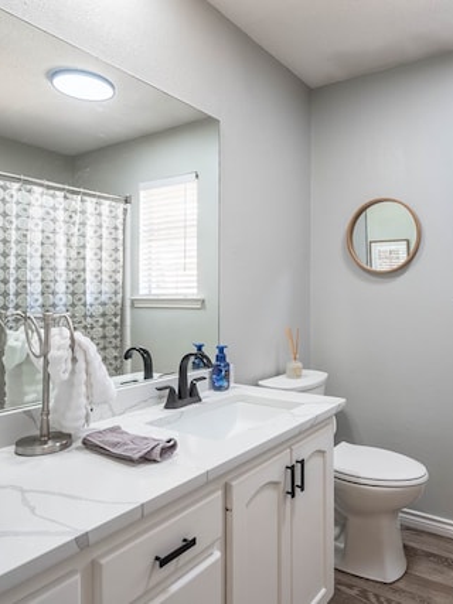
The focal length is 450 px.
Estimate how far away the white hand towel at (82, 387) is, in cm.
125.9
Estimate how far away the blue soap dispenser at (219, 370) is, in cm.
194.1
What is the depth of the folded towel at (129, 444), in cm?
115.9
